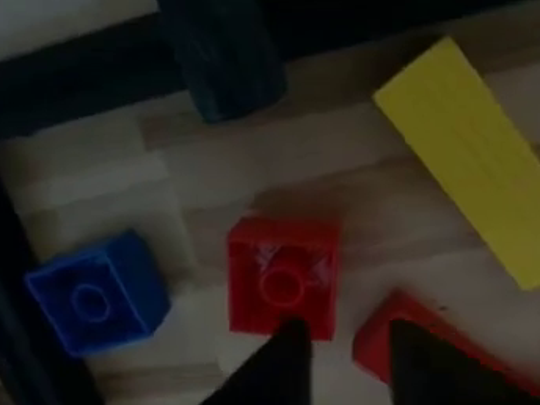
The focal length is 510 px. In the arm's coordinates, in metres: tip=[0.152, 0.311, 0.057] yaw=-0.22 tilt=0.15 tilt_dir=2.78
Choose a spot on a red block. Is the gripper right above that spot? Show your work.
Red block: at (281, 250)
Spot straight below the gripper: (366, 257)
Gap right in the picture ≈ -0.023 m
Gap up in the picture ≈ 0.007 m
Picture right, in the arm's axes = (cos(yaw), sin(yaw)) = (cos(-0.22), sin(-0.22)) = (0.976, -0.218)
Picture up, in the arm's axes = (-sin(yaw), cos(yaw)) = (0.218, 0.976)
Move = gap right × picture right + gap up × picture up = -0.023 × (0.976, -0.218) + 0.007 × (0.218, 0.976) = (-0.021, 0.012) m
New position = tip + move = (0.152, 0.311) + (-0.021, 0.012) = (0.131, 0.323) m
Distance to move = √((-0.021)² + 0.012²) = 0.024 m
Lined up (within 0.02 m)? 0.024 ≥ 0.02, so no
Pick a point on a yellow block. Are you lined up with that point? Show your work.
Yellow block: at (438, 104)
Spot straight below the gripper: (366, 257)
Gap right in the picture ≈ 0.018 m
Gap up in the picture ≈ 0.048 m
Picture right, in the arm's axes = (cos(yaw), sin(yaw)) = (cos(-0.22), sin(-0.22)) = (0.976, -0.218)
Picture up, in the arm's axes = (-sin(yaw), cos(yaw)) = (0.218, 0.976)
Move = gap right × picture right + gap up × picture up = 0.018 × (0.976, -0.218) + 0.048 × (0.218, 0.976) = (0.028, 0.043) m
New position = tip + move = (0.152, 0.311) + (0.028, 0.043) = (0.180, 0.354) m
Distance to move = √(0.028² + 0.043²) = 0.051 m
Lined up (within 0.02 m)? 0.051 ≥ 0.02, so no
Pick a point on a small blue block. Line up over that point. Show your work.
Small blue block: at (101, 292)
Spot straight below the gripper: (366, 257)
Gap right in the picture ≈ -0.081 m
Gap up in the picture ≈ -0.009 m
Picture right, in the arm's axes = (cos(yaw), sin(yaw)) = (cos(-0.22), sin(-0.22)) = (0.976, -0.218)
Picture up, in the arm's axes = (-sin(yaw), cos(yaw)) = (0.218, 0.976)
Move = gap right × picture right + gap up × picture up = -0.081 × (0.976, -0.218) + (-0.009) × (0.218, 0.976) = (-0.081, 0.009) m
New position = tip + move = (0.152, 0.311) + (-0.081, 0.009) = (0.071, 0.320) m
Distance to move = √((-0.081)² + 0.009²) = 0.081 m
Lined up to begin with (within 0.02 m)? 0.081 ≥ 0.02, so no
